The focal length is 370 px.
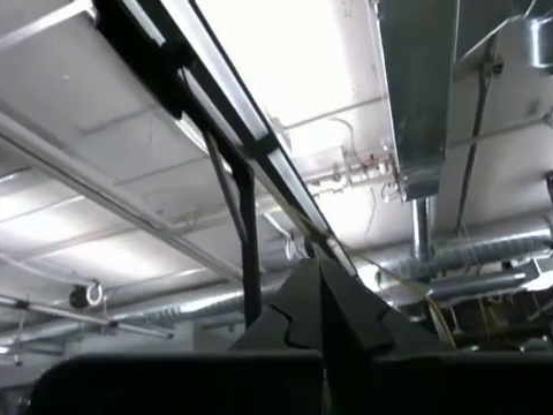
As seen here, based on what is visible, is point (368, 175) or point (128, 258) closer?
point (368, 175)

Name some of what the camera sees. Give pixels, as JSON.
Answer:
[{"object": "ceiling", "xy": [181, 256]}]

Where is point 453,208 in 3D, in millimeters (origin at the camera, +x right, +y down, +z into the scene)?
(2031, 7, 4213)

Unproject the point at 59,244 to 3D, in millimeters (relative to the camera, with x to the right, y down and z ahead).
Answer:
(-1986, 344, 3483)

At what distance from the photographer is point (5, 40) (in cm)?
192.8

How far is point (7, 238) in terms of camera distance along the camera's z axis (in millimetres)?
3315

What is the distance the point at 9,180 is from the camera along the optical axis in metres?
2.72

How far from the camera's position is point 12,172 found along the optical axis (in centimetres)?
260.5

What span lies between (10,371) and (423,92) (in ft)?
18.28

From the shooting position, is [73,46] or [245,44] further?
[245,44]

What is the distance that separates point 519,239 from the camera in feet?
14.55

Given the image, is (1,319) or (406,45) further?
(1,319)

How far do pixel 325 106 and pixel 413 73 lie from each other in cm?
65.3

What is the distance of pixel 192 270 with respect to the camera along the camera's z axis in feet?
13.85

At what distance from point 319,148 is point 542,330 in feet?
14.59

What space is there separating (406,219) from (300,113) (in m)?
2.20

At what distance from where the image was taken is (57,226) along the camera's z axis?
3236 mm

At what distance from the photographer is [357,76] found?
2.56 m
